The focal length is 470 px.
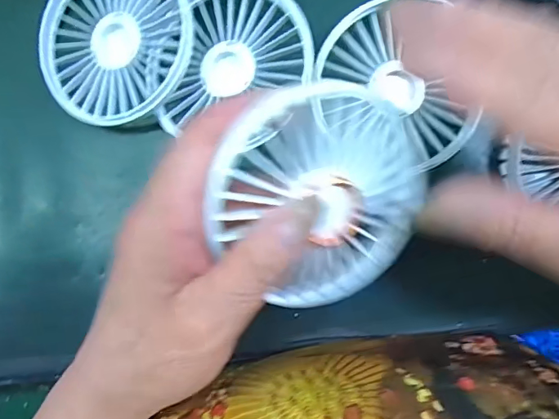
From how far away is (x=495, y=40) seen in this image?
168mm

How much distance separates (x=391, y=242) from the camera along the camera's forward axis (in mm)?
208

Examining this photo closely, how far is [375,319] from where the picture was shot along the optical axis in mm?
288

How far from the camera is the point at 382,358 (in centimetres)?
22.1

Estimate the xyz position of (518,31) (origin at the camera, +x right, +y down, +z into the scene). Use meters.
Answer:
(0.075, -0.056, 0.171)

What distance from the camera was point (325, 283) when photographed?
0.665 ft

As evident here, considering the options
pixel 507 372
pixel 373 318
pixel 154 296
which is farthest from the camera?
pixel 373 318

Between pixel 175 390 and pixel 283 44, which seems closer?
pixel 175 390

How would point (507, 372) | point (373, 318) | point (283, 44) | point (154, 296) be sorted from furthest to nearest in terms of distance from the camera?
1. point (373, 318)
2. point (283, 44)
3. point (507, 372)
4. point (154, 296)

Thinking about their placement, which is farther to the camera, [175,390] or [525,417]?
[525,417]

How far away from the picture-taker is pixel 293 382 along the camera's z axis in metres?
0.208

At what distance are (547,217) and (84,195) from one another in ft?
0.745

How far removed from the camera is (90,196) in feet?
0.886

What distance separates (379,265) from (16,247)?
0.205 meters

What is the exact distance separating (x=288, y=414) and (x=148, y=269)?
0.089 metres

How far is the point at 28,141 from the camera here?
0.268 m

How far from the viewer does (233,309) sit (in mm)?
158

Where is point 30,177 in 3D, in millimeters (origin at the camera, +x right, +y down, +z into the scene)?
(-146, -18, 263)

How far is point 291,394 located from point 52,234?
16.7cm

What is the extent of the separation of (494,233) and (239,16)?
17.2cm

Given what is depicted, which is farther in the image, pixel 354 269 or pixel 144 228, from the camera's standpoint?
pixel 354 269

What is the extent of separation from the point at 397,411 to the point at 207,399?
0.081 meters

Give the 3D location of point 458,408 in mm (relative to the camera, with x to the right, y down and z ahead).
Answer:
(70, 80, 190)
